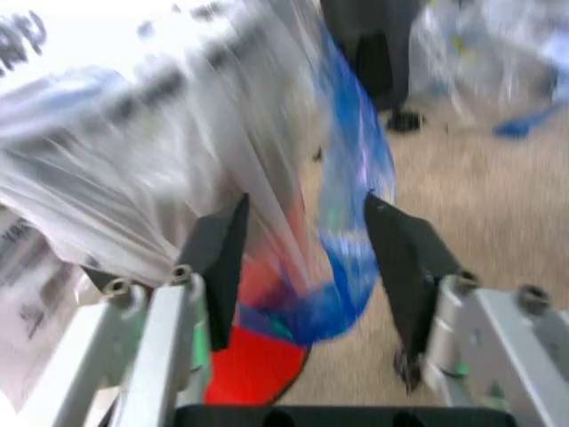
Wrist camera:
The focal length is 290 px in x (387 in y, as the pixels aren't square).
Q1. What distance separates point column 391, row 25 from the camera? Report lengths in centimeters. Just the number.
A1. 67.4

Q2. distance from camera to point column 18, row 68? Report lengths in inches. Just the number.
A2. 13.8

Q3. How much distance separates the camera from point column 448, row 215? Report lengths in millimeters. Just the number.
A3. 489

